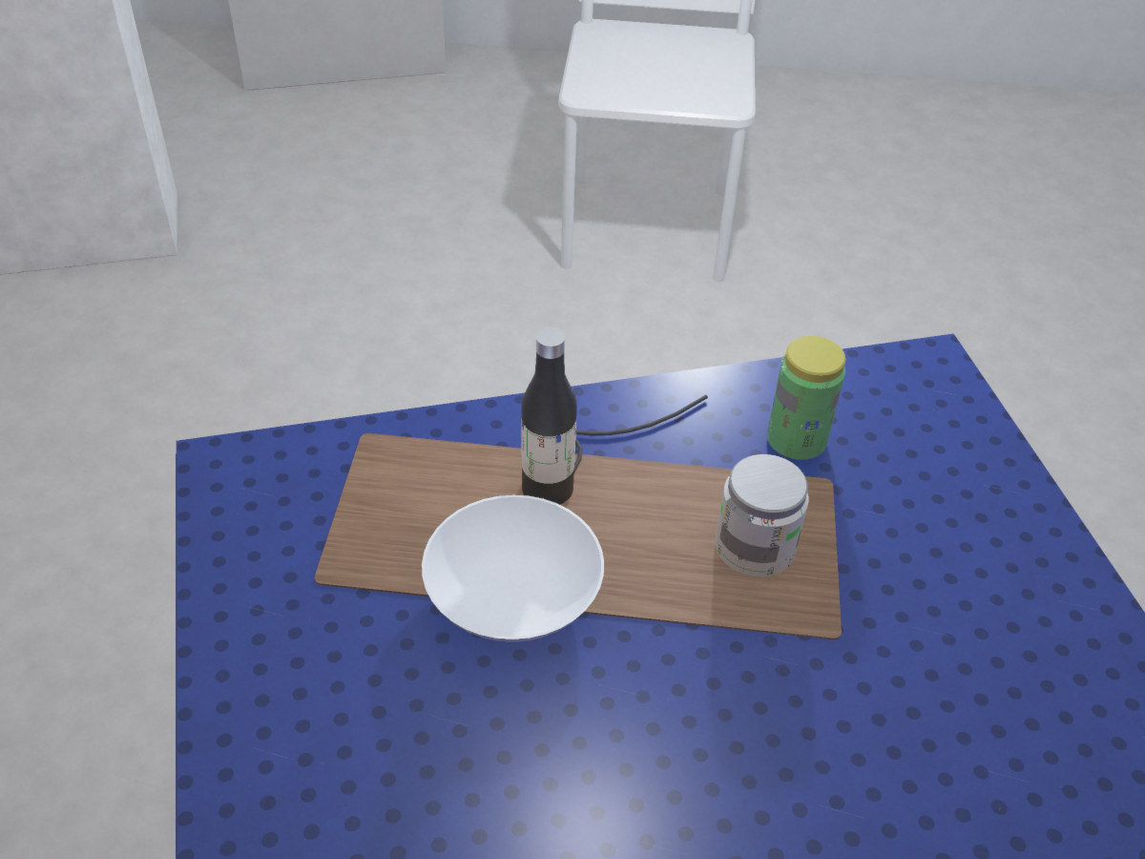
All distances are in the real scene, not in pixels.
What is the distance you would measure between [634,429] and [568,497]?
137 mm

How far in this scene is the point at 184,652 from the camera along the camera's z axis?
4.028ft

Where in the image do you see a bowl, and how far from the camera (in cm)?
[512,568], 130.7 cm

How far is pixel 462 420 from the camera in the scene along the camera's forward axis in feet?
4.836

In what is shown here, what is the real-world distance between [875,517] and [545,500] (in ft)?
1.262

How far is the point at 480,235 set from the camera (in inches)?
121.47

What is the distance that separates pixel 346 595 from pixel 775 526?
1.506ft

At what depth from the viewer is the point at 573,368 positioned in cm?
273.8

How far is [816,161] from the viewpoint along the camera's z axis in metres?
3.370

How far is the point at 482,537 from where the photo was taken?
1.315m

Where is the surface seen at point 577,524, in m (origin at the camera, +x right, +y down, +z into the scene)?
(0.006, 0.102, 1.297)

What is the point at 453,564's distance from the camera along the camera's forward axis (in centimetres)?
128.9

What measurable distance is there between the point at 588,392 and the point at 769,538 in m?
0.355

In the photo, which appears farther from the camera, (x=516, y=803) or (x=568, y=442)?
(x=568, y=442)

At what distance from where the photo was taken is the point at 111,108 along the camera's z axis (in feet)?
8.806

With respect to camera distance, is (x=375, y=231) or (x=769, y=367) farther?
(x=375, y=231)

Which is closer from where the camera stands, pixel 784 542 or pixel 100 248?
pixel 784 542

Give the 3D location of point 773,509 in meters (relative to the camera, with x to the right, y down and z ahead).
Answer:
(0.206, 0.082, 1.235)
